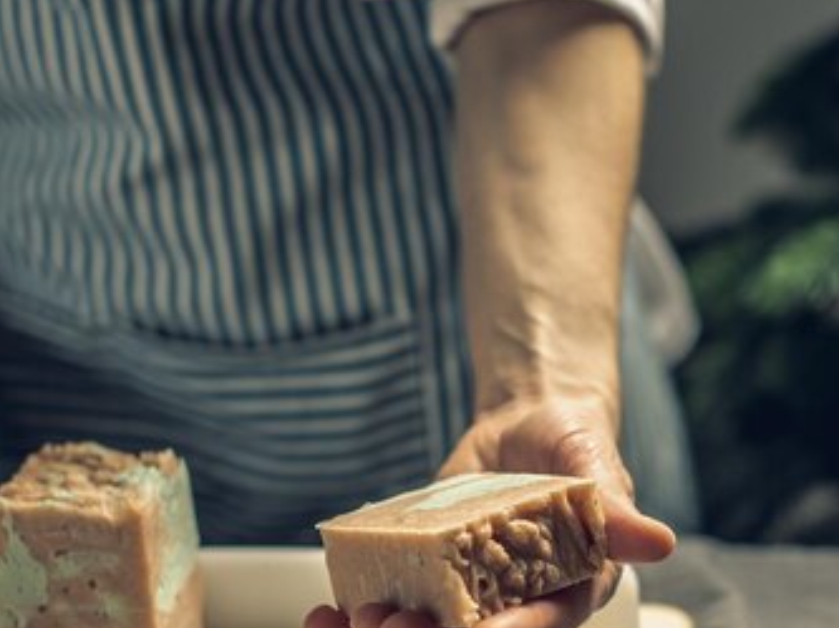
The z-distance from the camera to the cut soap slice at (467, 546) is 1.01 m.
The image puts the spot at pixel (97, 124) at a depth of 1.31 m.
The spot at pixel (384, 561) has a depth from the camera of 1.02 m.
The direct distance between the cut soap slice at (467, 546) and the spot at pixel (477, 39) works out to 0.32 m.
As far as I can tell, the spot at pixel (477, 39) is 1.24 m from the camera.
From where the picture was taken, the spot at pixel (41, 331) is about 1.39 m away.
The straight-line distance between the spot at pixel (41, 331) and the spot at pixel (97, 124) is 0.12 m.
